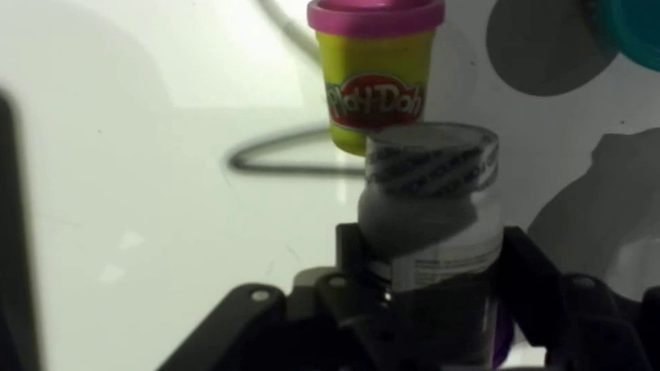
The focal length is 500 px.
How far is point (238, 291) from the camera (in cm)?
11.9
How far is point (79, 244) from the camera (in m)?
0.280
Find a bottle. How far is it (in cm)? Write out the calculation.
Pixel: (429, 207)
Edge pixels: (362, 238), (500, 246)
Apparent size = √((500 − 362)² + (246 − 238)²) = 138 px
Physical size ≈ 4.0 cm
Depth = focal length × physical size ÷ apparent size = 500 × 4.0 ÷ 138 = 14.5 cm
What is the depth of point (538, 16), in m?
0.206
